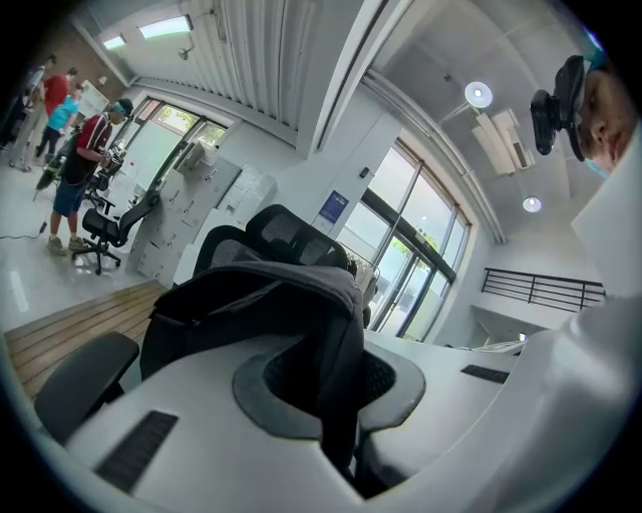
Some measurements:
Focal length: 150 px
Prompt: Between the spot at pixel column 304, row 188 and the spot at pixel column 382, row 241, how far is it, in meters?
Response: 1.77

Prompt: Between the spot at pixel column 363, row 131 and the spot at pixel column 399, row 276, how far is it, in meters?
Response: 3.00

Prompt: Between the spot at pixel column 410, row 261 and the spot at pixel column 362, row 173, how far is it, in meters?
Response: 2.10

Prompt: Which sits further from the lens, the spot at pixel column 362, row 173 or the spot at pixel column 382, row 241?
Response: spot at pixel column 382, row 241

Prompt: Is the spot at pixel column 399, row 276 at a shallower depth than the spot at pixel column 304, row 188?
Response: No

